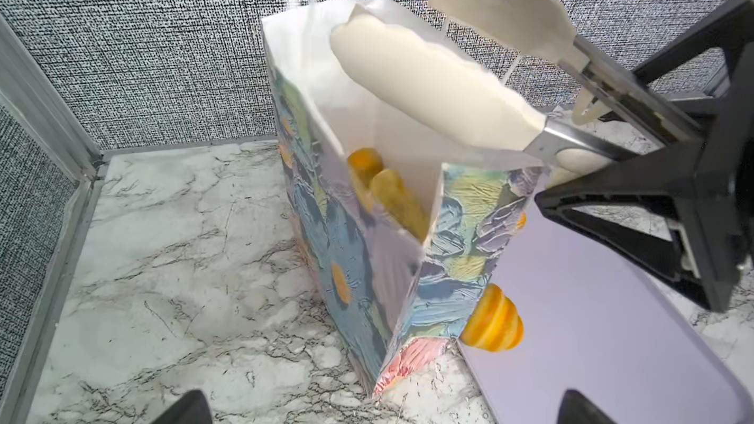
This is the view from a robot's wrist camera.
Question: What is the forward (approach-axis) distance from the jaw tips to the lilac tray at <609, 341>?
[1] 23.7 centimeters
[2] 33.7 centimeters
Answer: [1] 23.7 centimeters

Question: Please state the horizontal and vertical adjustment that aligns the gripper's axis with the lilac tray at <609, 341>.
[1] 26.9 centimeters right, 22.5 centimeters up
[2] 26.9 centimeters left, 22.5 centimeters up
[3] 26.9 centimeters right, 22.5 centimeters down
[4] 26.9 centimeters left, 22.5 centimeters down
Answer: [3] 26.9 centimeters right, 22.5 centimeters down

